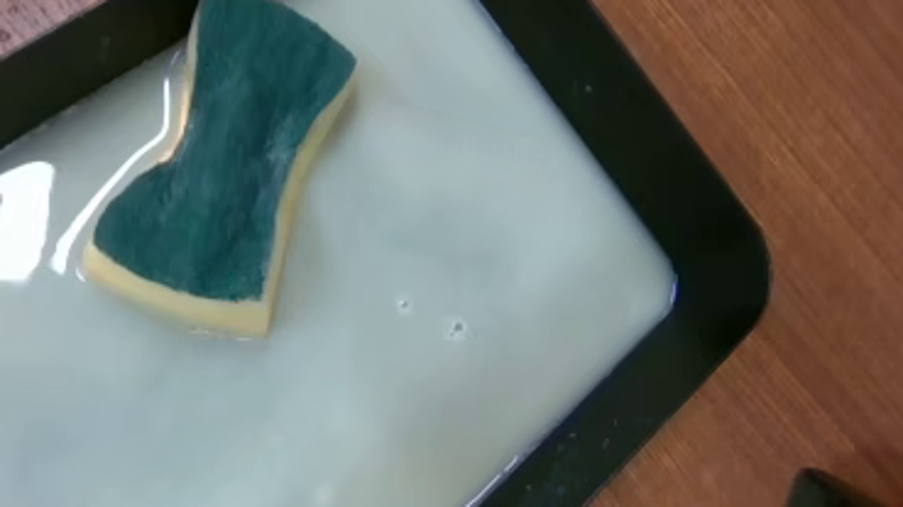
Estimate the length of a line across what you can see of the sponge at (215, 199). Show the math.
Real size ≈ 9.3 cm
Edges: (167, 312), (295, 13)
Size in the image = √((295 - 167)² + (312 - 13)²) = 325 px
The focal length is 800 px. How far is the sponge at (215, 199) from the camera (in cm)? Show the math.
Distance = focal length × real size / size in the image = 800 × 9.3 / 325 = 22.9 cm
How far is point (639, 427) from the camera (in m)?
0.234
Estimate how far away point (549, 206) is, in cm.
27.6
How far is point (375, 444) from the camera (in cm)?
24.3
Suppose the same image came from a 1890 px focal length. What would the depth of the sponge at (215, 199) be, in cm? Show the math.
Distance = focal length × real size / size in the image = 1890 × 9.3 / 325 = 54.1 cm
